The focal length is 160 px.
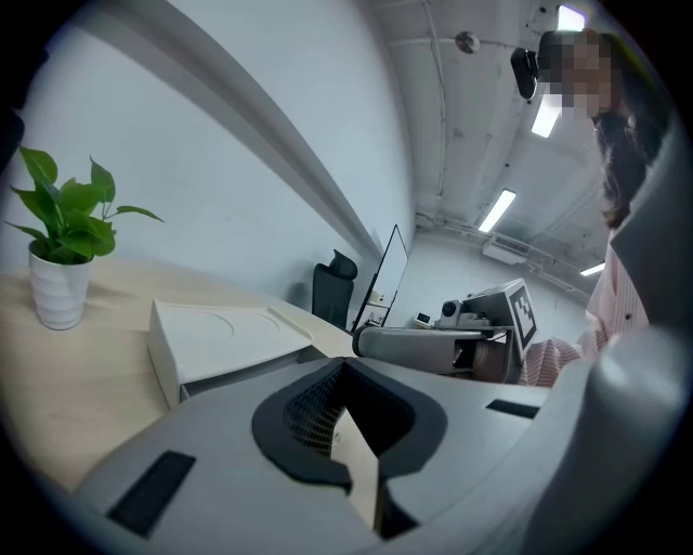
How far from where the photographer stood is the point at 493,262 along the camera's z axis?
315.1 centimetres

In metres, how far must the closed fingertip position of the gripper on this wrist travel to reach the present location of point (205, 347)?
0.177

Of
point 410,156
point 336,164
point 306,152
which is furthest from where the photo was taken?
point 410,156

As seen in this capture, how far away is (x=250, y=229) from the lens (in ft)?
2.402

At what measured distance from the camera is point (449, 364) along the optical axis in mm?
107

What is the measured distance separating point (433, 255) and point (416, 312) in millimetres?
1490

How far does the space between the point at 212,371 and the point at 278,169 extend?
899 mm

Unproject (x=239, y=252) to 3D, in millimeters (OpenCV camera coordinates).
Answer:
(-516, -107, 724)

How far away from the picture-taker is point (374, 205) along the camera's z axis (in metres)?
1.465

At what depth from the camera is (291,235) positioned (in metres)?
0.981

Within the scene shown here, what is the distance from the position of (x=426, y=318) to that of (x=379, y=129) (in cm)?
356.8

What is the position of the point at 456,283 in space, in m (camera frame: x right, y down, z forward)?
(2.651, 0.234, 3.424)

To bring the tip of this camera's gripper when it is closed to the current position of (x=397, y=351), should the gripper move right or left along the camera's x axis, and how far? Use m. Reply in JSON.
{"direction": "right", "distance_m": 0.034}

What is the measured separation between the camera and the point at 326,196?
108.9 centimetres

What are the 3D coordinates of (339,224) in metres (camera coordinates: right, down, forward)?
(-0.042, -0.419, 1.368)

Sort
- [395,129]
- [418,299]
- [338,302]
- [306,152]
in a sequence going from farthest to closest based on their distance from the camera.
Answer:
[418,299], [395,129], [338,302], [306,152]

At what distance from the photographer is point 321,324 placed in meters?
0.667

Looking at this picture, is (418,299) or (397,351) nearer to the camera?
(397,351)

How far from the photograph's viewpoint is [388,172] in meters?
1.511

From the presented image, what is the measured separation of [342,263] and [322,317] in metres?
0.426

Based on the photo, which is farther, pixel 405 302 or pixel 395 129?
pixel 405 302

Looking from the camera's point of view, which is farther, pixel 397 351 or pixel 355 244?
pixel 355 244

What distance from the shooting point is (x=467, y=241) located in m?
3.494

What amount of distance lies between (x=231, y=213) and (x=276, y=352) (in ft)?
2.254

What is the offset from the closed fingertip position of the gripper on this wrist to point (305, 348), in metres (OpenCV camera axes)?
(-0.088, 0.103, 0.209)

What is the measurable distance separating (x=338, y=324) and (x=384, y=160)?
61.50 inches

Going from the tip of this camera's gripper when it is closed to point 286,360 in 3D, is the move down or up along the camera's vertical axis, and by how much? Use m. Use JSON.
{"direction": "down", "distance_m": 0.106}
